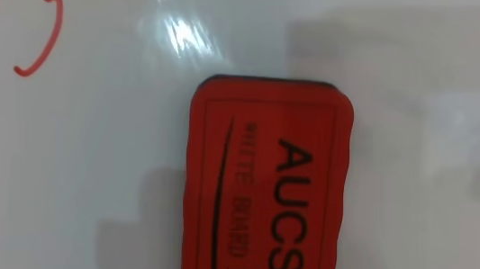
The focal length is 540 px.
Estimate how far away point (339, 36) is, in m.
0.198
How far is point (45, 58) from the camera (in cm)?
20.1
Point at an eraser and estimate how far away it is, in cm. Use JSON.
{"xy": [267, 222], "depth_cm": 18.8}
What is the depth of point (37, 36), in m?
0.200
